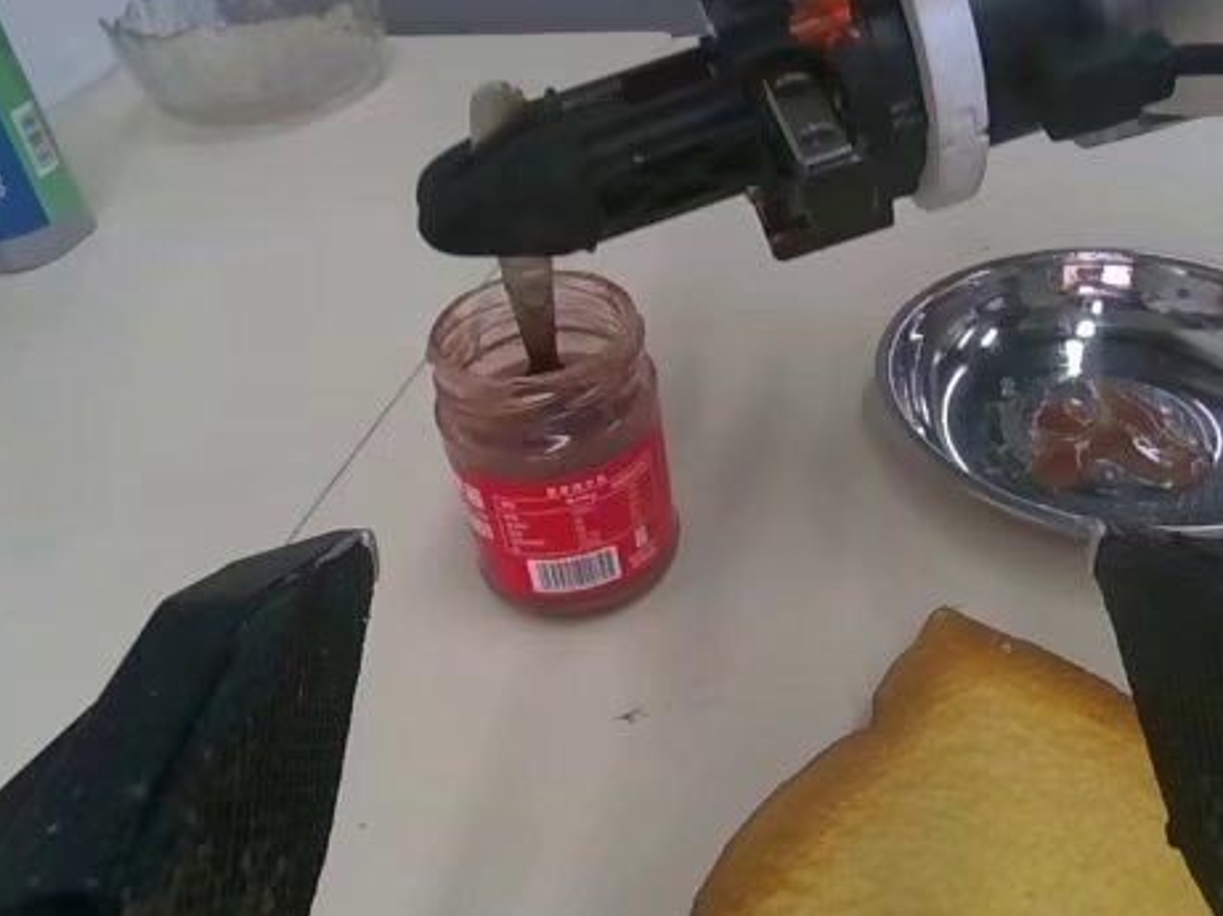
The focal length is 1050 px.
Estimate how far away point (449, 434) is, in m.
0.244
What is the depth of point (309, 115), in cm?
57.0
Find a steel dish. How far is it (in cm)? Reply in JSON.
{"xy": [1142, 388], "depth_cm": 31.1}
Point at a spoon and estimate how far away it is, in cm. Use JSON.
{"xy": [523, 314], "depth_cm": 23.9}
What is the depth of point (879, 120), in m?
0.192
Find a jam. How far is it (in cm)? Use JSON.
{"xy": [558, 476], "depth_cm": 23.7}
